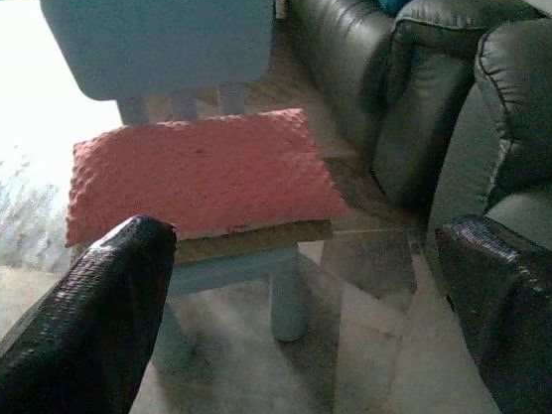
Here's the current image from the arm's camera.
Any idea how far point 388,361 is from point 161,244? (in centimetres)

roughly 84.5 cm

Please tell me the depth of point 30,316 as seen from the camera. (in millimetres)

Around 64 mm.

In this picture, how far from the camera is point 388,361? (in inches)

Around 32.9 in.

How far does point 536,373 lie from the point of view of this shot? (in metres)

Approximately 0.068 m.

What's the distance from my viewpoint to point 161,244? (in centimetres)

Maybe 9.2 cm.

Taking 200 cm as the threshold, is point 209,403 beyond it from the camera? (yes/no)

No.

